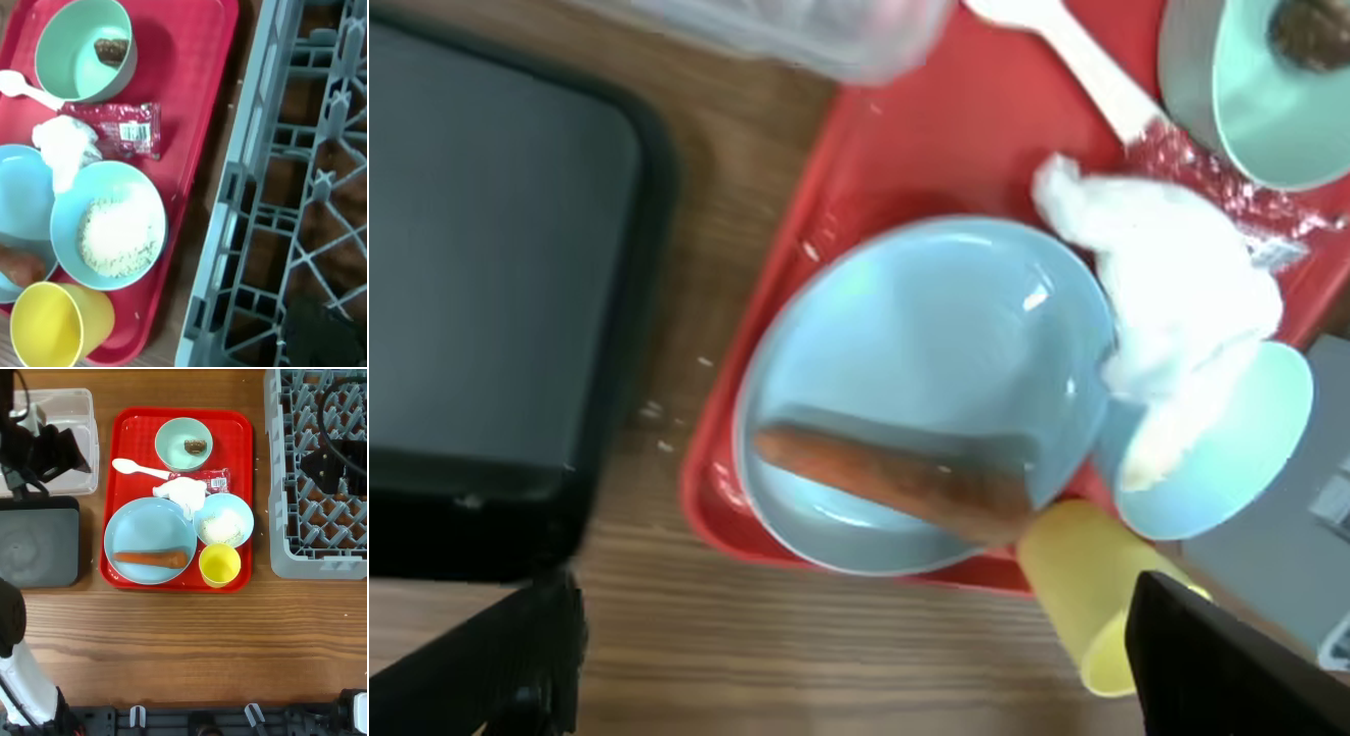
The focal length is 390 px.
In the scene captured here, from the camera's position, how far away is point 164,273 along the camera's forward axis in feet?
1.223

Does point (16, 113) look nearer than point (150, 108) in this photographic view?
No

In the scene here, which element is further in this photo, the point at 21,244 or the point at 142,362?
the point at 21,244

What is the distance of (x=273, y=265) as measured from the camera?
13.90 inches

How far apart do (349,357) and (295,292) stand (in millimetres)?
273

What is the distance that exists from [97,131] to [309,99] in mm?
200

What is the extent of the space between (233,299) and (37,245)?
22.0 cm

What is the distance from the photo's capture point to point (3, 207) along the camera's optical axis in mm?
448

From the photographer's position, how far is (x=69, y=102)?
412 mm

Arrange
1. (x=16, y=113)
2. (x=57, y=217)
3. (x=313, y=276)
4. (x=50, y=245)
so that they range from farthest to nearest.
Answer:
(x=16, y=113), (x=50, y=245), (x=57, y=217), (x=313, y=276)

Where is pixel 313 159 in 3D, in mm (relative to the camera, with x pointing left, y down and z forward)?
(-103, -20, 350)

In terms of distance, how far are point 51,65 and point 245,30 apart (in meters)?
0.216

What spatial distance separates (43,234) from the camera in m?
0.424

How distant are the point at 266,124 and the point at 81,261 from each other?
216 millimetres

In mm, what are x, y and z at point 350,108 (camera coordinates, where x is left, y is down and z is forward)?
(-135, -62, 357)

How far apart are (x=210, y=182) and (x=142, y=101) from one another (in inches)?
4.51

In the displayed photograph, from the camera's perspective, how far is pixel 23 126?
0.461 meters

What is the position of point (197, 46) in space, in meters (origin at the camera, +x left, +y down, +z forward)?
(-0.013, -0.141, 0.409)

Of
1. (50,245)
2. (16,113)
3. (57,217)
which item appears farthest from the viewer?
(16,113)

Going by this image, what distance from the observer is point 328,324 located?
0.087 metres

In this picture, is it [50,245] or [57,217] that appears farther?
[50,245]

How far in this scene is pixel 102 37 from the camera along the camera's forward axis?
42.6cm

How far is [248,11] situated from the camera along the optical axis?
0.403 meters
